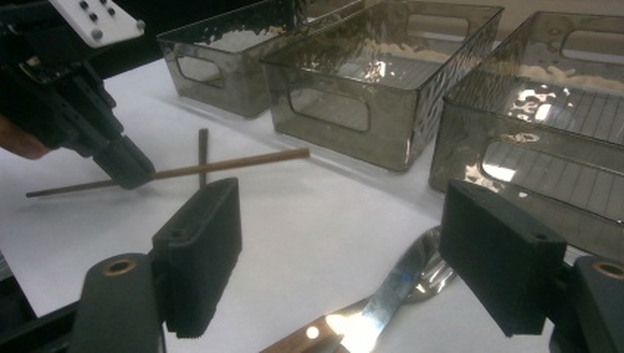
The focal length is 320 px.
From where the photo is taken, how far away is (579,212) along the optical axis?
0.186 metres

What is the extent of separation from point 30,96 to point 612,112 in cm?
49.2

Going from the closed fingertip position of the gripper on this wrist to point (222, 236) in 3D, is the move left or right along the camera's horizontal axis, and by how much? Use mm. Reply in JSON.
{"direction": "left", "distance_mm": 31}

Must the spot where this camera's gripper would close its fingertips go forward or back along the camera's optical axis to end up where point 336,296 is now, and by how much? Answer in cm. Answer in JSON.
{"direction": "forward", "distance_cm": 8.0}

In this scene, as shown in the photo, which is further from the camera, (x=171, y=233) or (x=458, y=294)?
(x=458, y=294)

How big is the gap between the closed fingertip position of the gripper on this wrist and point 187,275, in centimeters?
6.0

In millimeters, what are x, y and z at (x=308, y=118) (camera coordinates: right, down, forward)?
(-3, -54, 299)

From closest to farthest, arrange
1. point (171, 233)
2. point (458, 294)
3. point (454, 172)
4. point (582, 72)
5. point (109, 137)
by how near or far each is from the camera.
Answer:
1. point (171, 233)
2. point (458, 294)
3. point (454, 172)
4. point (109, 137)
5. point (582, 72)

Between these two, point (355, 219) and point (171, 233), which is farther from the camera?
point (355, 219)

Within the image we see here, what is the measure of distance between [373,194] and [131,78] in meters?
0.435

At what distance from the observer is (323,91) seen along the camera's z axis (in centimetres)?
28.2

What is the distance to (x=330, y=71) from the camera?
40.2 cm

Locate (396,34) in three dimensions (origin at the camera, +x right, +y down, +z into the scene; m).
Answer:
(0.124, -0.207, 0.465)

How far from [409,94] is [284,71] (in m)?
0.114

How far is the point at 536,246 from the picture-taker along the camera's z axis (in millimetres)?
67

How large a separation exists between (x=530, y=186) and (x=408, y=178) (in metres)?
0.092

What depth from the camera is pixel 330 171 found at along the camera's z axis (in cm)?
28.4

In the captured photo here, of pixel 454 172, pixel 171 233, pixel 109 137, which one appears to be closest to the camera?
pixel 171 233

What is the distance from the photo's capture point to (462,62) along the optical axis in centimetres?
29.4

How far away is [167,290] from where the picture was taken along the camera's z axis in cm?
6.5

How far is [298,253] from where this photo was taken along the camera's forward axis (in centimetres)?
21.9

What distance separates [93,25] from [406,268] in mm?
237

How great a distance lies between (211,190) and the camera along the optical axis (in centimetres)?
8.7

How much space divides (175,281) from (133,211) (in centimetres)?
23.1

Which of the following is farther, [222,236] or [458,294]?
[458,294]

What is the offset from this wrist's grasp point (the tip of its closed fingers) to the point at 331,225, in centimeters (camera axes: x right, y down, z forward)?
(0.6, 3.0, 12.4)

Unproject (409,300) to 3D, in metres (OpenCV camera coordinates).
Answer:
(0.057, 0.072, 0.184)
